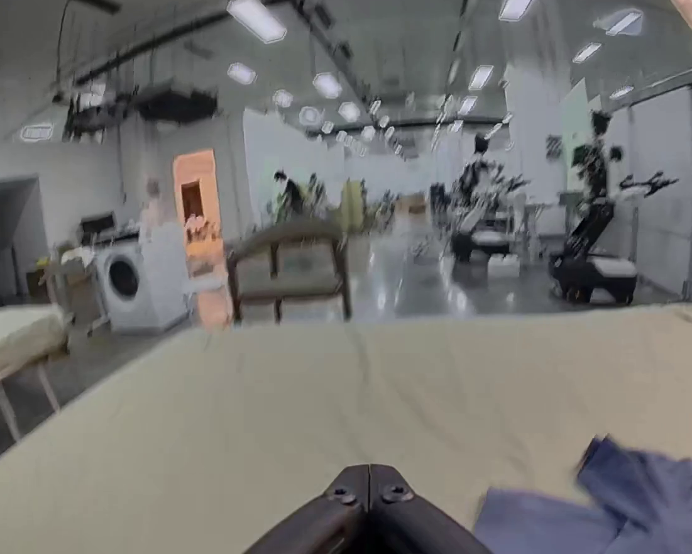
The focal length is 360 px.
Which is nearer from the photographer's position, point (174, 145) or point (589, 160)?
point (589, 160)

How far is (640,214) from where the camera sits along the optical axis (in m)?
2.668

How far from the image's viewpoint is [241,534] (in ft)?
1.133

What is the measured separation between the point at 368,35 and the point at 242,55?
273.4 centimetres

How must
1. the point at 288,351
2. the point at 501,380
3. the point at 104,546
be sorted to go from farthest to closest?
the point at 288,351 > the point at 501,380 > the point at 104,546

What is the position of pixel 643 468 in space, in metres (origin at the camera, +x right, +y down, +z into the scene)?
(0.417, 0.257, 0.330)

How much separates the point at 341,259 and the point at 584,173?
2.166 metres

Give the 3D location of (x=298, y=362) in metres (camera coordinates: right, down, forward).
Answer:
(-0.114, 0.201, 0.823)

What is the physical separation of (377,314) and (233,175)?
563.2 centimetres

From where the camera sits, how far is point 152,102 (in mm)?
5654

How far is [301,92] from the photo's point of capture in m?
7.568

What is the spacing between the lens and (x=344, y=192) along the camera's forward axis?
7.772 meters

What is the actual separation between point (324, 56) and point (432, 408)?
25.770 feet

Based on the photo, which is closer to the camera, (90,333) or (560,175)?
(90,333)

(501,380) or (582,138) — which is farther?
(582,138)

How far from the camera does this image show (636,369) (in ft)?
1.902

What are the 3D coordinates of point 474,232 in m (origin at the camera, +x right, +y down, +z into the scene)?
(1.512, -0.551, 4.043)

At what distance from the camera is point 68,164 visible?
5.662 m

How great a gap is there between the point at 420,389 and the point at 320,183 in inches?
293.55

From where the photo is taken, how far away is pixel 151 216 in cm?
711.2

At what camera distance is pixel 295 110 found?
7.888 m

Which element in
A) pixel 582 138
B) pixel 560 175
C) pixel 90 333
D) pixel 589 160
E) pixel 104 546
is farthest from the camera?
pixel 560 175

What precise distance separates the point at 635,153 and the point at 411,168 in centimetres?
502.9
